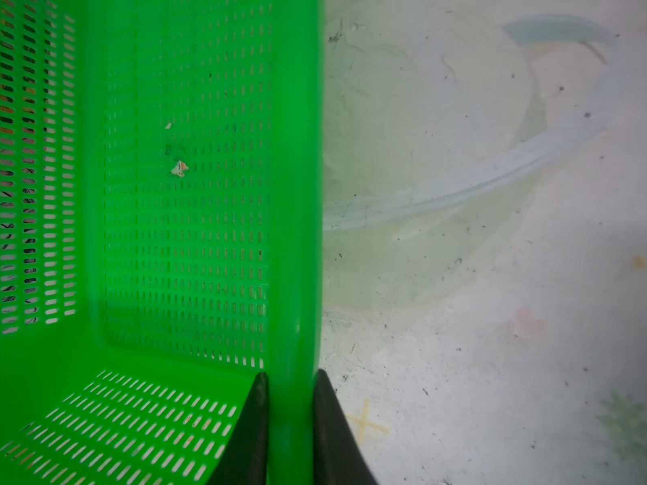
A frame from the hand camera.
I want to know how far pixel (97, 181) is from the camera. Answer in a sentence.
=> I'd estimate 20 cm.
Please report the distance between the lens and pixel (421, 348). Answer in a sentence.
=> It's 19 cm away.
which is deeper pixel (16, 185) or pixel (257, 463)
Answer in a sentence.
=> That would be pixel (16, 185).
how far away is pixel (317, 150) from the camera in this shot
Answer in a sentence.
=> It's about 7 cm away.
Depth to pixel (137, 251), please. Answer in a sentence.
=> I'd say 19 cm.
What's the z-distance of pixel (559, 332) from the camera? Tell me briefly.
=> Looks like 17 cm.
